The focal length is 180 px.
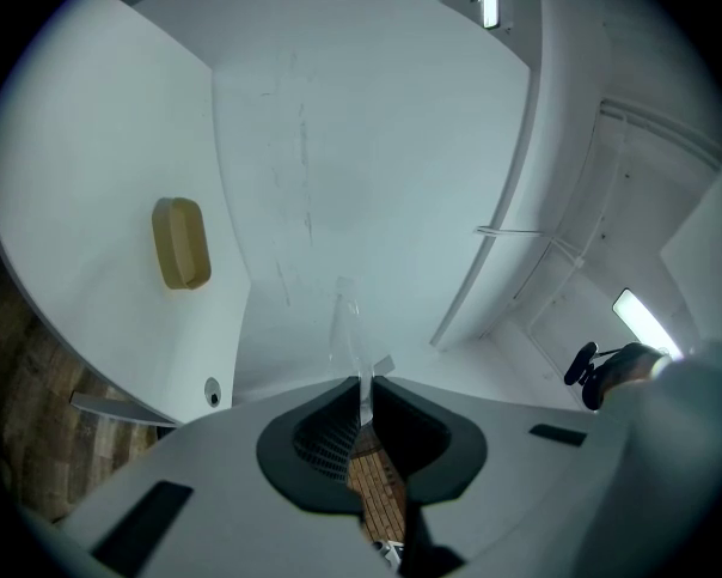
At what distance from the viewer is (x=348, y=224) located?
2.312 feet

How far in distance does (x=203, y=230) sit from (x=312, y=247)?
0.435 metres

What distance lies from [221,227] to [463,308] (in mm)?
1606

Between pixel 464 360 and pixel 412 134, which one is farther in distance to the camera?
pixel 464 360

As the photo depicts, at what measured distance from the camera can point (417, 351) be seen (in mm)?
1750

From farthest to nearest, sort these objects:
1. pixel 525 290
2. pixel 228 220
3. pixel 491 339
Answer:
pixel 491 339 → pixel 525 290 → pixel 228 220

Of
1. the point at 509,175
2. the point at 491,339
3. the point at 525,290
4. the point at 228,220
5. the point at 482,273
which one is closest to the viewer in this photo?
the point at 228,220

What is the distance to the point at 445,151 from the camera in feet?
1.969

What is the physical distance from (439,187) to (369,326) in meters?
0.918

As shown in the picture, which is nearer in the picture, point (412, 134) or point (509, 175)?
point (412, 134)

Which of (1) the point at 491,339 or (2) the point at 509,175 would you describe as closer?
(2) the point at 509,175

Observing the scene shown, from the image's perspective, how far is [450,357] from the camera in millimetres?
1776

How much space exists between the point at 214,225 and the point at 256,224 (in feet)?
0.568

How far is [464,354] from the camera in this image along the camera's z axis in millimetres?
1822

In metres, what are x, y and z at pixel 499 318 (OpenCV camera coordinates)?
(1.696, 0.365, 1.870)

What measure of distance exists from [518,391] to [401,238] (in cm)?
233.1

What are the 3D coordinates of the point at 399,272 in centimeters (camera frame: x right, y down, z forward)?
(21.3, -9.3, 97.3)

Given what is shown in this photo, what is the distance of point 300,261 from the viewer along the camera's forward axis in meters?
0.743

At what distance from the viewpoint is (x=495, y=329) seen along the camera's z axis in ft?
6.435

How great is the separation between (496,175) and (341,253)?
92.8cm

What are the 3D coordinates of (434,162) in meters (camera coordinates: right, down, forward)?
(0.299, -0.526, 0.624)

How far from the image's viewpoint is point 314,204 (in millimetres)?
610

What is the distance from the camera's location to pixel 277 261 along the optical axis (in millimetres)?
707
